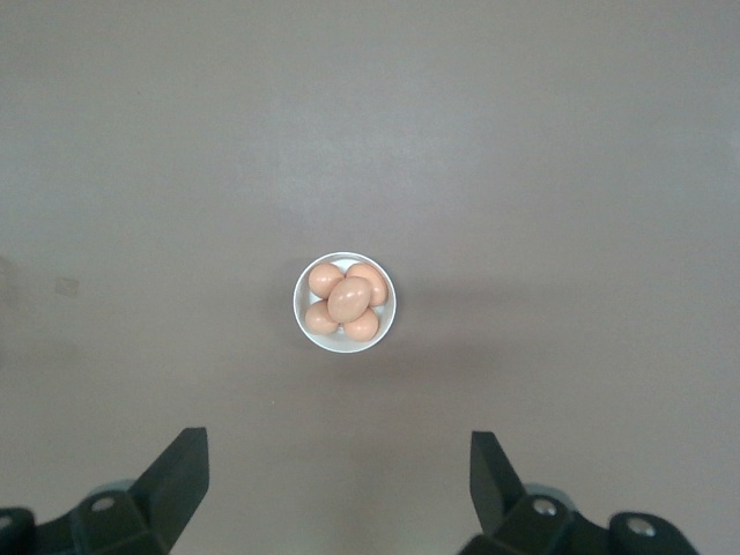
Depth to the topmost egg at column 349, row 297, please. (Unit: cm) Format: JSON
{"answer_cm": 50.6}
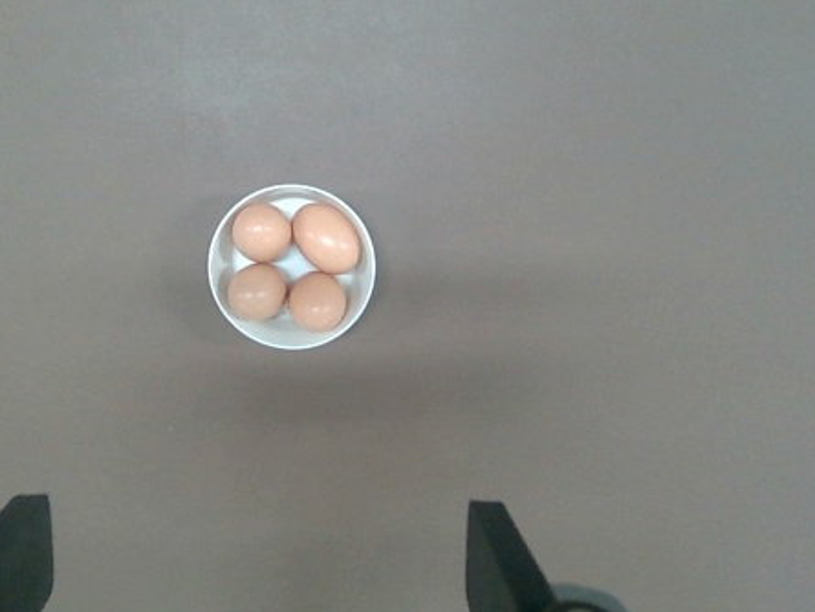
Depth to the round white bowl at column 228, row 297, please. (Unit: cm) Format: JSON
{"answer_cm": 51.2}
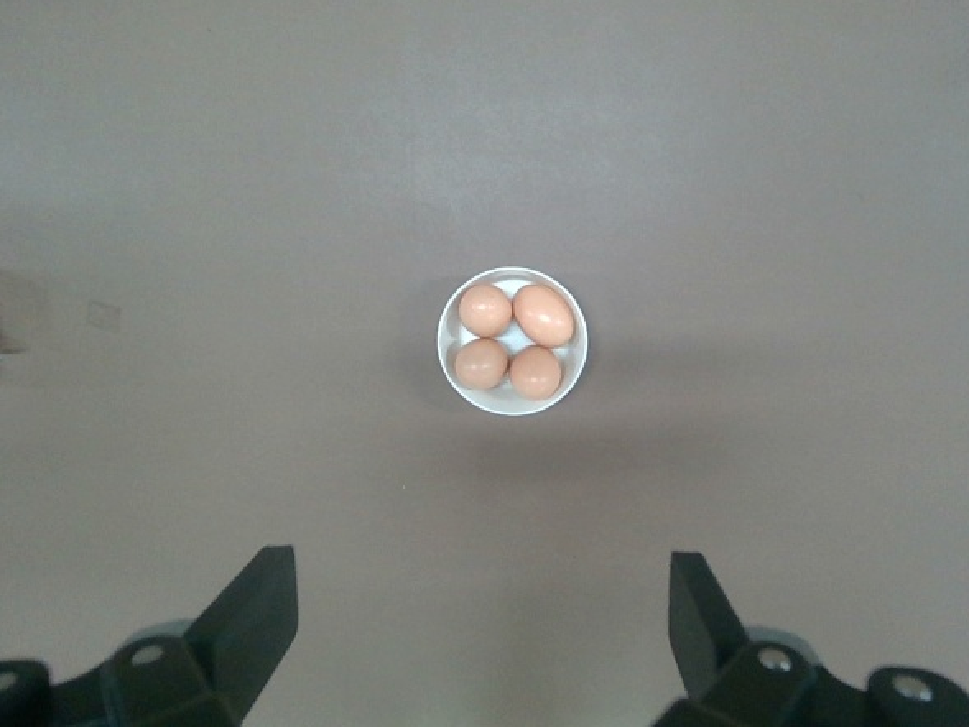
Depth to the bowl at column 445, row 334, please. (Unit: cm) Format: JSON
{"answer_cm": 51.5}
